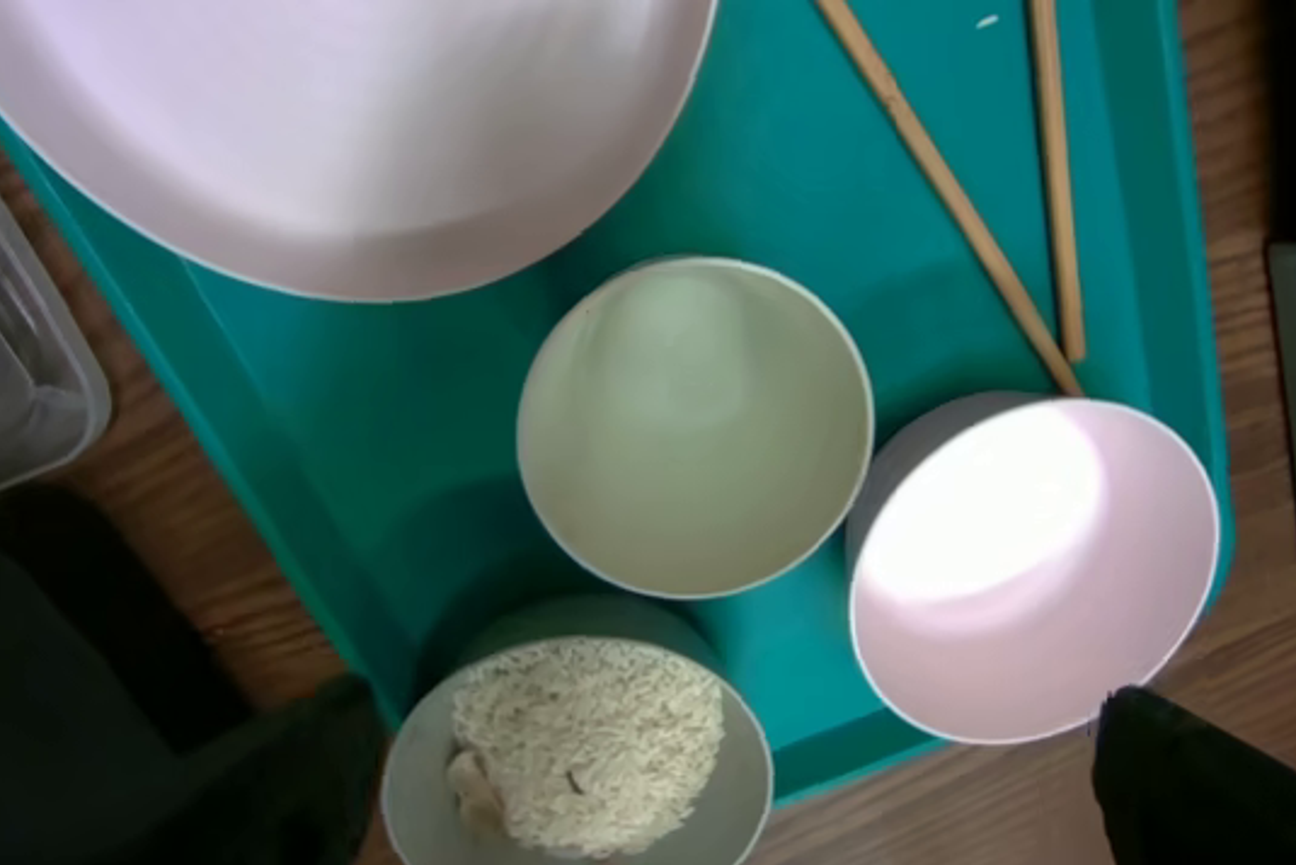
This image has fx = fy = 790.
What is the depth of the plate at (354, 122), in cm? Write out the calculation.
Actual size ≈ 15.1 cm
Edge pixels: (37, 151), (655, 151)
Size in the image = 655 - 37 = 618 px
Distance from the camera = focal length · actual size / size in the image = 790 · 15.1 / 618 = 19.3 cm
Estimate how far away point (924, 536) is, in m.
0.28
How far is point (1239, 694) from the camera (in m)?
0.34
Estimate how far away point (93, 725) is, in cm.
23.9
